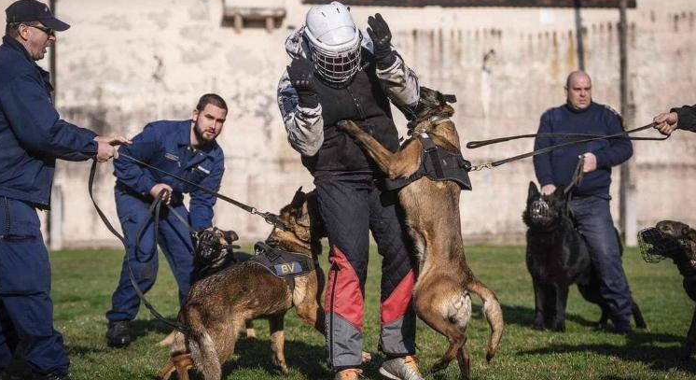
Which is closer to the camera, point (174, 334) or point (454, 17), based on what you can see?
point (174, 334)

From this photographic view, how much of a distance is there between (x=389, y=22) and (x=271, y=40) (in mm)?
2988

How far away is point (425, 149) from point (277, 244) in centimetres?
142

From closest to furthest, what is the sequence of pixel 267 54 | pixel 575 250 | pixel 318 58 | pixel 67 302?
pixel 318 58 → pixel 575 250 → pixel 67 302 → pixel 267 54

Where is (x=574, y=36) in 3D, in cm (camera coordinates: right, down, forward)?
(569, -385, 2130)

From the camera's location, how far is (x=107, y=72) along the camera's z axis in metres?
20.4

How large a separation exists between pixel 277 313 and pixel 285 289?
0.20 m

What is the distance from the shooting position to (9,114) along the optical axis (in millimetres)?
5037

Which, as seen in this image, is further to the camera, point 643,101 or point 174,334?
point 643,101

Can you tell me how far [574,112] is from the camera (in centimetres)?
846

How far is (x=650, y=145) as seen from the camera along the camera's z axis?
20963mm

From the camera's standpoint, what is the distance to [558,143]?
8.47 meters

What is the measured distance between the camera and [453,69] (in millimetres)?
20955

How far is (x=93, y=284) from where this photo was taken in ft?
41.2

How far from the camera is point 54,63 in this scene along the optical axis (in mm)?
20345

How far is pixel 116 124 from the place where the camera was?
2022cm

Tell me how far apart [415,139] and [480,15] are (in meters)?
16.4

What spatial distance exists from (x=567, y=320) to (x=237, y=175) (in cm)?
1263

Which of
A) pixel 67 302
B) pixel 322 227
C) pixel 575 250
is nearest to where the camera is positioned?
pixel 322 227

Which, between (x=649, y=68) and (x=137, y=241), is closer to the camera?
(x=137, y=241)

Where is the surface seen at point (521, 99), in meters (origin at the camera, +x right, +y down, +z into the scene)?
(4.29, -2.24, 20.97)

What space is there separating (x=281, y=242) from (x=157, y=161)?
1.67 metres

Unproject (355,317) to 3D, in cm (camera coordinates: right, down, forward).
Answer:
(5, 80, 529)
